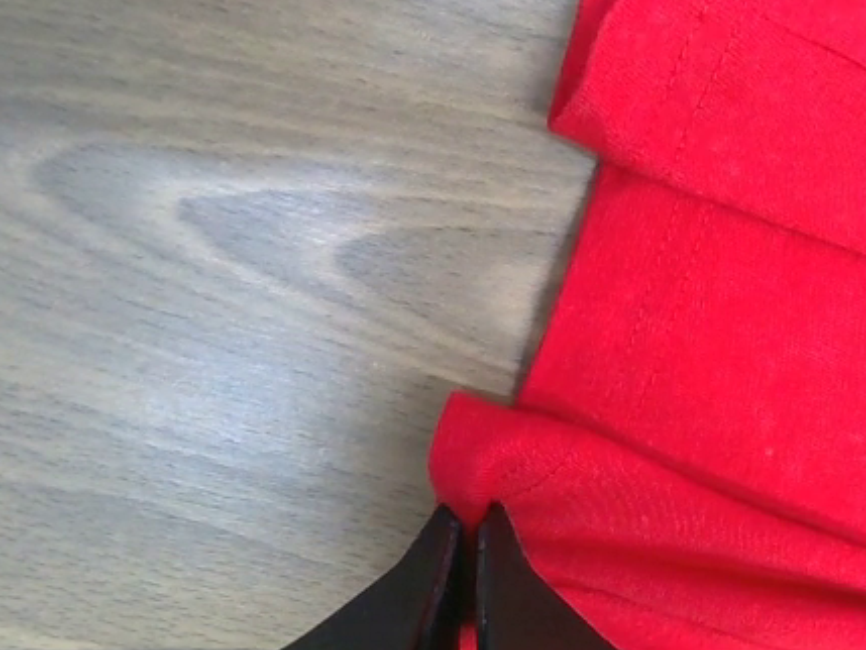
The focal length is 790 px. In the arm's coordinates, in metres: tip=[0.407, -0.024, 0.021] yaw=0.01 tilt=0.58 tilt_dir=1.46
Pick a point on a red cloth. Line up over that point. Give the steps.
Red cloth: pixel (828, 414)
Going straight down, the gripper lands at: (469, 513)
Offset right in the image: about 0.069 m
Offset up in the image: about 0.019 m
Image right, in the arm's axes = (cos(yaw), sin(yaw)) = (cos(0.01), sin(0.01)) = (1.000, 0.010)
Image up, in the arm's axes = (-sin(yaw), cos(yaw)) = (-0.010, 1.000)
Move = offset right * image right + offset up * image up = 0.069 * (1.000, 0.010) + 0.019 * (-0.010, 1.000) = (0.069, 0.020) m
Target = tip + move = (0.407, -0.024) + (0.069, 0.020) = (0.476, -0.004) m
Distance to move = sqrt(0.069^2 + 0.020^2) = 0.072 m
Lined up already (within 0.02 m)? 0.072 >= 0.02, so no
